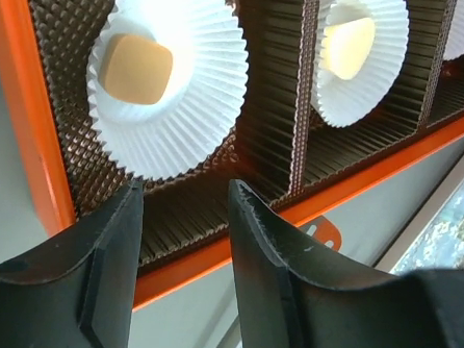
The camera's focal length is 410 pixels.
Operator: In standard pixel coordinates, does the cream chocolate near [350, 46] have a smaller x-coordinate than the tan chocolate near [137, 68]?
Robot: No
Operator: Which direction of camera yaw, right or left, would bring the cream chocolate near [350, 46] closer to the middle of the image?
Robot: Right
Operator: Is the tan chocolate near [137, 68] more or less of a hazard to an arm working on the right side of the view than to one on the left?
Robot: Less
